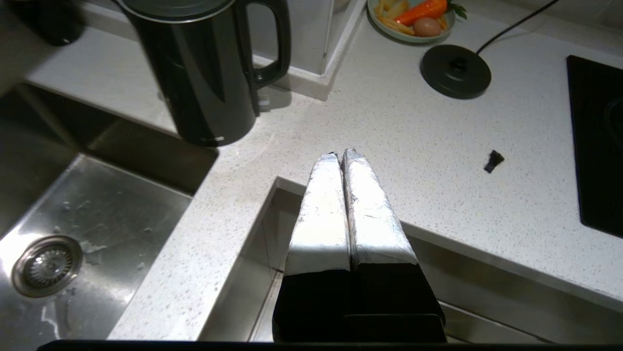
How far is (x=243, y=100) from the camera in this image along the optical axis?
0.453m

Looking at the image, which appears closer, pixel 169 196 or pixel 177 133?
pixel 177 133

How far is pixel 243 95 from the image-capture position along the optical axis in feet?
1.460

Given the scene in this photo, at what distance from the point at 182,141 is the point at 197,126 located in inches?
3.27

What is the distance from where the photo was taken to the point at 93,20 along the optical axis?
554 mm

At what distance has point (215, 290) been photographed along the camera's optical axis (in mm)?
400

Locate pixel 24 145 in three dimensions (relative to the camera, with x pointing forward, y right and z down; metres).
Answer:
(0.575, -0.530, -0.065)

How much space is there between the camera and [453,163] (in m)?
0.529

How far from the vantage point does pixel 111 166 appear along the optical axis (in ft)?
2.290

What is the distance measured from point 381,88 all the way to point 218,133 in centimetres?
31.2

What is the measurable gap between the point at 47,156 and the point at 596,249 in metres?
0.988

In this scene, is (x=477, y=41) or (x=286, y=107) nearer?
(x=286, y=107)

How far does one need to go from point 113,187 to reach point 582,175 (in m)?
0.903

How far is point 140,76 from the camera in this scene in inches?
21.79

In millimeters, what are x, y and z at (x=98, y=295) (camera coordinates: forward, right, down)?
(586, -402, 215)

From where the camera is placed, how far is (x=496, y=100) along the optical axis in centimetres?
60.4

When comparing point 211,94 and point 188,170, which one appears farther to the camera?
point 188,170
